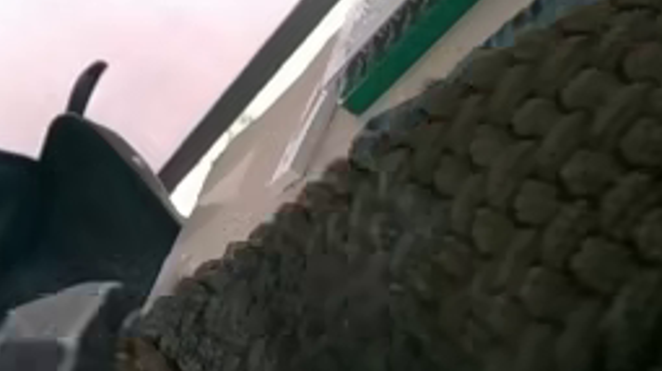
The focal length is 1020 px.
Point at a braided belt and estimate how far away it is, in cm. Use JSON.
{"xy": [639, 216], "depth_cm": 7.2}
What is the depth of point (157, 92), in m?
1.15
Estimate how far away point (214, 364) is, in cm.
10.3
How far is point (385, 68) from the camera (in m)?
0.60
